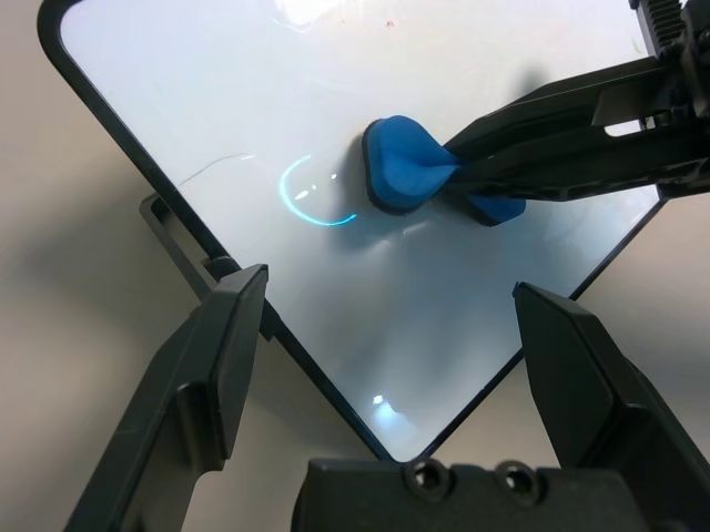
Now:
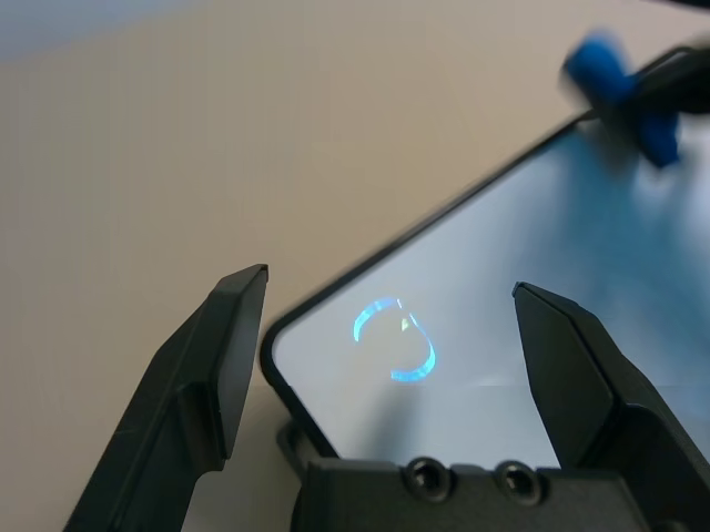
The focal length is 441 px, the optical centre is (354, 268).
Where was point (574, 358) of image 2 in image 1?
on the gripper
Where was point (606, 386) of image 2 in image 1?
on the gripper
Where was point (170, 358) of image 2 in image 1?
on the gripper
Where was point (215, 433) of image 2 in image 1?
on the gripper
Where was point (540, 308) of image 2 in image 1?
on the gripper
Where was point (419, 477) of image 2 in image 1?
on the gripper
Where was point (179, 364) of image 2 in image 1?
on the gripper
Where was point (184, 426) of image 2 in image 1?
on the gripper
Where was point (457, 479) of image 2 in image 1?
on the gripper
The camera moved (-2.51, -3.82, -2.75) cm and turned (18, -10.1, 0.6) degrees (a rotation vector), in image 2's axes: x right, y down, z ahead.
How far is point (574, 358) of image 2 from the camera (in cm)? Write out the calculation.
In image 1: it moves with the camera, so can't triangulate
Depth ≈ 9.3 cm
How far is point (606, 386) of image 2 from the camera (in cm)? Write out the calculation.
In image 1: it moves with the camera, so can't triangulate
Depth ≈ 8.1 cm
